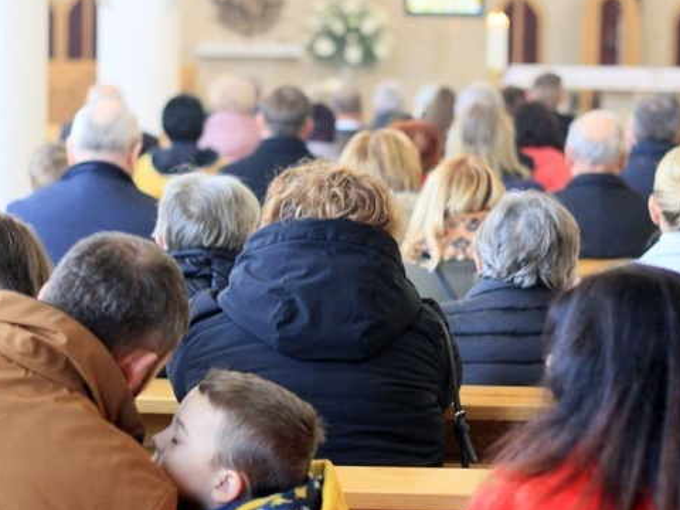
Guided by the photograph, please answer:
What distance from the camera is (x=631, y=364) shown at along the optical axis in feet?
9.26

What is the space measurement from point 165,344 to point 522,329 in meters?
2.47

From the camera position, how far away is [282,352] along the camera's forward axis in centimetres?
484

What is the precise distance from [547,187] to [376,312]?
708 centimetres

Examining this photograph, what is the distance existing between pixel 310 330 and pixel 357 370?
13 centimetres

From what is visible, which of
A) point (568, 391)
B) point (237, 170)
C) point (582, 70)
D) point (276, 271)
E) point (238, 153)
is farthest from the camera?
point (582, 70)

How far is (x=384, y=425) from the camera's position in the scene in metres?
4.86

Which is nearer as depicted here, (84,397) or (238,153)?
(84,397)

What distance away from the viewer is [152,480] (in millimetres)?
3244

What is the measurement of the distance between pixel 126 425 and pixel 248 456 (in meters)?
0.18

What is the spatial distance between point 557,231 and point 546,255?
2.4 inches

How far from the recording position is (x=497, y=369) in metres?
5.96

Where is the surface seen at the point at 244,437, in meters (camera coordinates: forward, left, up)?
(3.50, 0.13, -0.25)

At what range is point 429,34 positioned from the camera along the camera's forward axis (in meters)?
24.8

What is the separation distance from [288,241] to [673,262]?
225 cm

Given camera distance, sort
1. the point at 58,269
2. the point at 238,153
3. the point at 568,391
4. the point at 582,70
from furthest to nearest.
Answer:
the point at 582,70 → the point at 238,153 → the point at 58,269 → the point at 568,391

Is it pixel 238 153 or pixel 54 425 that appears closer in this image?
pixel 54 425

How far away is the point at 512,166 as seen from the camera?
10.4 metres

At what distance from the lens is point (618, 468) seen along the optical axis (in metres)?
2.79

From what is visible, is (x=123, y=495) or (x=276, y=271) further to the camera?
(x=276, y=271)

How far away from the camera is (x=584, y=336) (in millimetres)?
2859

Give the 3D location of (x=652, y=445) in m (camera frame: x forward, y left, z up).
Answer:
(2.80, -0.34, -0.21)

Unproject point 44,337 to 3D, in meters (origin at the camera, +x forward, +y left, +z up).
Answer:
(3.30, 0.38, -0.11)
